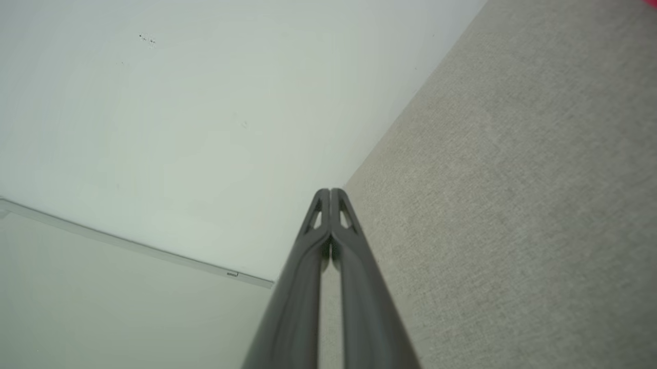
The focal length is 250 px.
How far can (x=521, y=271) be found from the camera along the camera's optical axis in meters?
0.154

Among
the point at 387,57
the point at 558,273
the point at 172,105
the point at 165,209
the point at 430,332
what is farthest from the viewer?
the point at 165,209

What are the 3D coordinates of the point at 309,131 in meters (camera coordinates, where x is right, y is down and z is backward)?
(-0.044, -0.128, -0.633)

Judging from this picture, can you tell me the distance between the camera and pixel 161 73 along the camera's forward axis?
575 millimetres

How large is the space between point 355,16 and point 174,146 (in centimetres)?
56.4

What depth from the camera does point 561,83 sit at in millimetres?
174

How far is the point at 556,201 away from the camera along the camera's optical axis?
15.0 cm

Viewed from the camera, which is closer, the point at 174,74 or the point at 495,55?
the point at 495,55

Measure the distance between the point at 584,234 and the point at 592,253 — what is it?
0.011 m

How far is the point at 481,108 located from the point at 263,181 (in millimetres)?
605

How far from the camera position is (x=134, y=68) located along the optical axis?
0.573 metres

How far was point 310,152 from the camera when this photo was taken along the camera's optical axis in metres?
0.668

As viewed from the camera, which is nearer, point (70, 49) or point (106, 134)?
point (70, 49)

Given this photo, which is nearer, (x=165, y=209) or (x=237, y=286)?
(x=165, y=209)

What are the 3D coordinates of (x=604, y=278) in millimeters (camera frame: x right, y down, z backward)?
(140, 49, -118)

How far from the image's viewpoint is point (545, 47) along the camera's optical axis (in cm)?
19.8

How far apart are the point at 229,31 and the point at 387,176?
456 mm

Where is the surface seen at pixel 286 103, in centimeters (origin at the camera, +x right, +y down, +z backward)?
(-9.8, -18.8, -59.8)

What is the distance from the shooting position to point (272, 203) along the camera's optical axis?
2.562 feet

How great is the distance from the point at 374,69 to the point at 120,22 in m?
0.557

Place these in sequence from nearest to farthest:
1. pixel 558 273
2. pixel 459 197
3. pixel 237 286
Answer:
pixel 558 273 < pixel 459 197 < pixel 237 286

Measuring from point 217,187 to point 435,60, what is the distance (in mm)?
664

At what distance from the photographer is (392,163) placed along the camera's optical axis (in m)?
0.354
